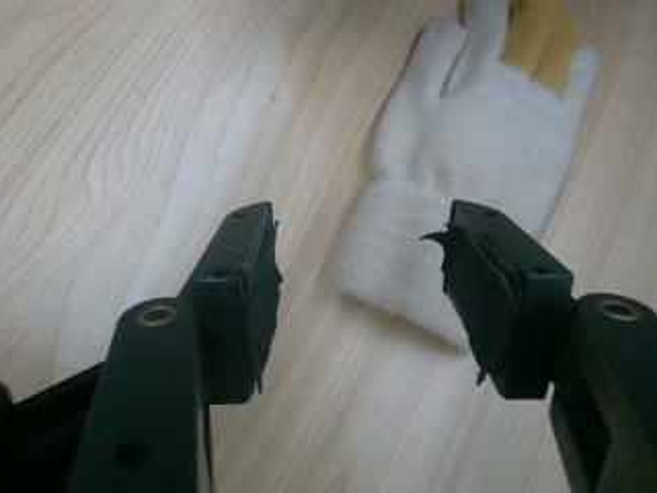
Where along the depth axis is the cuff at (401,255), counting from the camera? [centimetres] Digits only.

17.8

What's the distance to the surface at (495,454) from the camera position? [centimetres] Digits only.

18.0

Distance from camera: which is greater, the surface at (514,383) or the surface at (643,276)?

surface at (643,276)

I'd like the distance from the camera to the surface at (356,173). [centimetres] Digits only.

21.1

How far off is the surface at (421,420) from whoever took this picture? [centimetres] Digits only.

18.2

